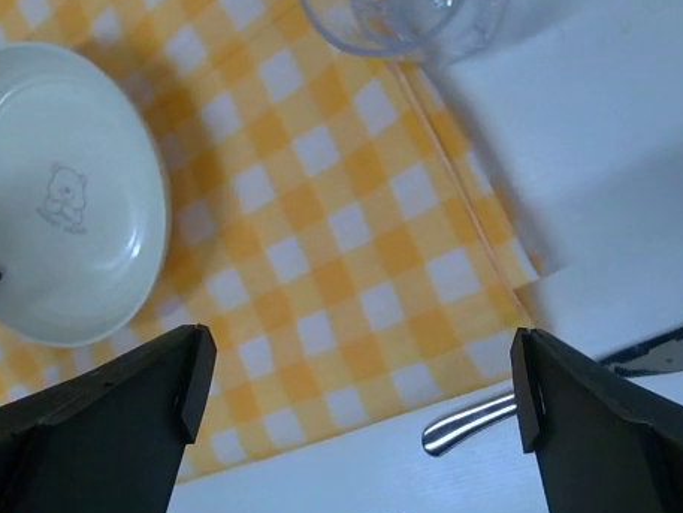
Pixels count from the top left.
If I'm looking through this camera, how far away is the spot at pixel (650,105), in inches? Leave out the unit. 10.9
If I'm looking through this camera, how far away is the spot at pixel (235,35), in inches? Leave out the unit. 14.5
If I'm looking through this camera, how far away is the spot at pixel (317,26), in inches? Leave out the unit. 10.3
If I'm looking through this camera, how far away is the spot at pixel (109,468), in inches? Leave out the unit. 4.1
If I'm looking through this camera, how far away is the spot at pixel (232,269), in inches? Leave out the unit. 15.7
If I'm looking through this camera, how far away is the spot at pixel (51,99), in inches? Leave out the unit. 15.8
